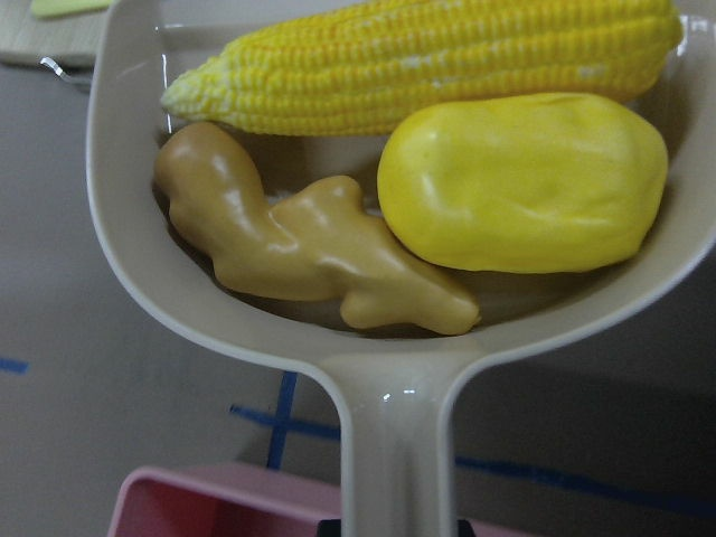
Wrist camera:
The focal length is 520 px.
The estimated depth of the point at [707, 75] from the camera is 17.2 cm.
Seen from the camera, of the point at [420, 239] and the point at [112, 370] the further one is the point at [112, 370].
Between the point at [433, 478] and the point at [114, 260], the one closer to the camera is the point at [433, 478].
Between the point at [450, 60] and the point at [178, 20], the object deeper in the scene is the point at [178, 20].
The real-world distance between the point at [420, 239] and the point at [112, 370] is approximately 29.5 cm.
